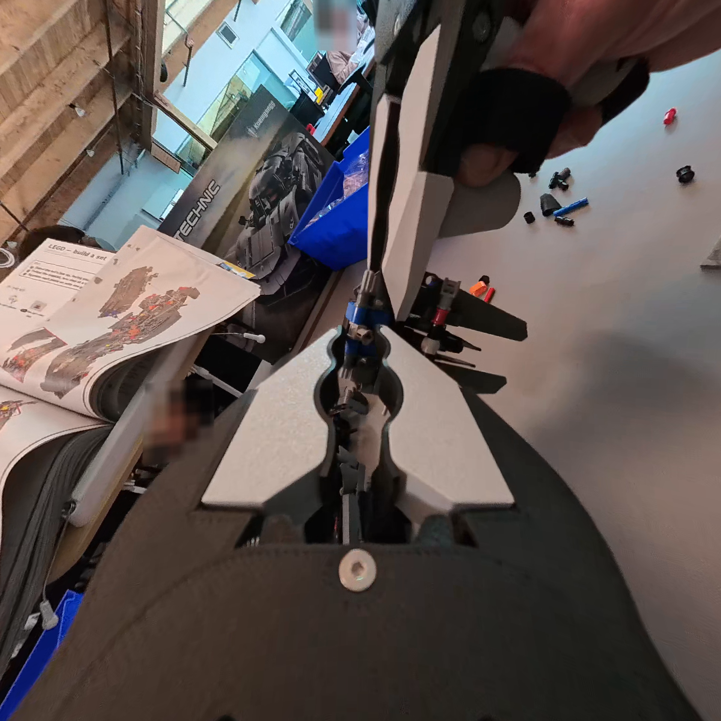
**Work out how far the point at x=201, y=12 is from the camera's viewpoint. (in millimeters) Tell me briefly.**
The point at x=201, y=12 lies at roughly 4896 millimeters from the camera.

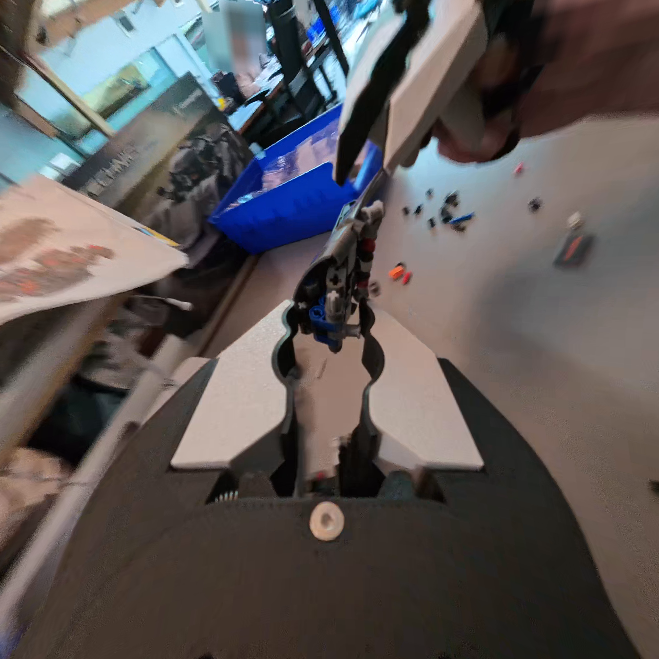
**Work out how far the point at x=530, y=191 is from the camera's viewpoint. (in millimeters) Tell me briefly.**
The point at x=530, y=191 lies at roughly 287 millimeters from the camera.

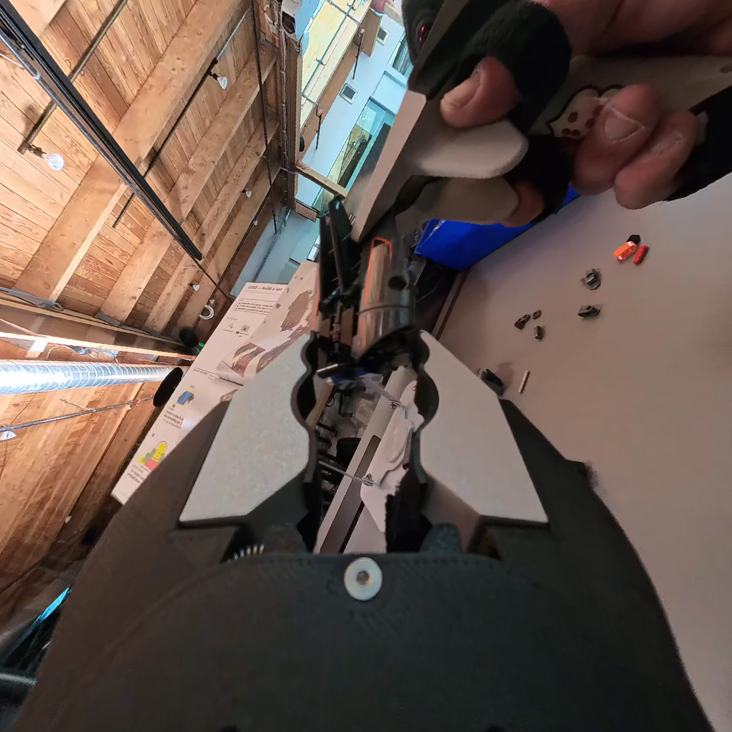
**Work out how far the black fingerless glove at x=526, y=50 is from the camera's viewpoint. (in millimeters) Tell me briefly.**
The black fingerless glove at x=526, y=50 lies at roughly 109 millimeters from the camera.

